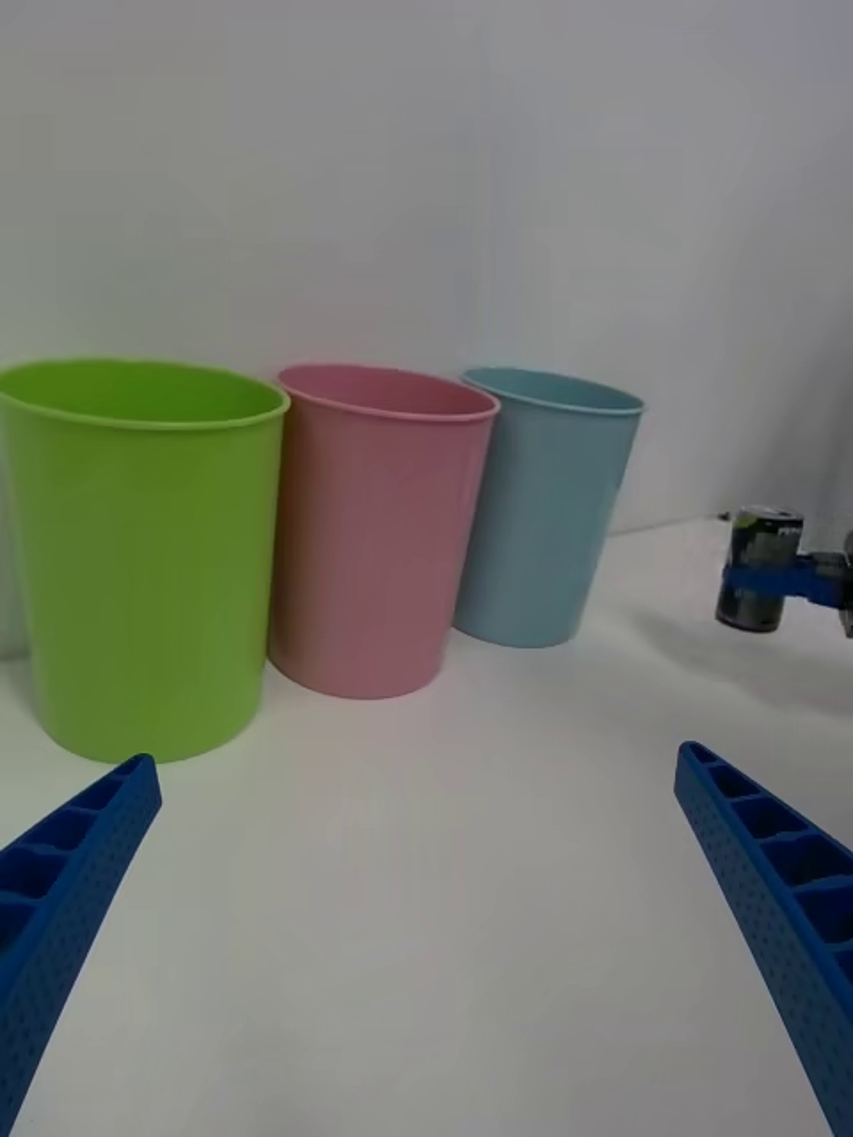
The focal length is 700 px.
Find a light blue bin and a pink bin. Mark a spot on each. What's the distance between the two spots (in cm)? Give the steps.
Light blue bin: pixel (555, 468), depth ≈ 57.7 cm
Pink bin: pixel (377, 500), depth ≈ 46.5 cm
Gap in the image plane ≈ 14.4 cm
Depth gap = 57.7 - 46.5 = 11.2 cm
Straight-line distance = √(gap in the image plane² + depth gap²) = √(14.4² + 11.2²) = 18.2 cm
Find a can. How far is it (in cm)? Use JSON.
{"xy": [754, 535], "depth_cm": 64.0}
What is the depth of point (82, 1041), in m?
0.285
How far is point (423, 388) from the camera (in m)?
0.580
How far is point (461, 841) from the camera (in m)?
0.415
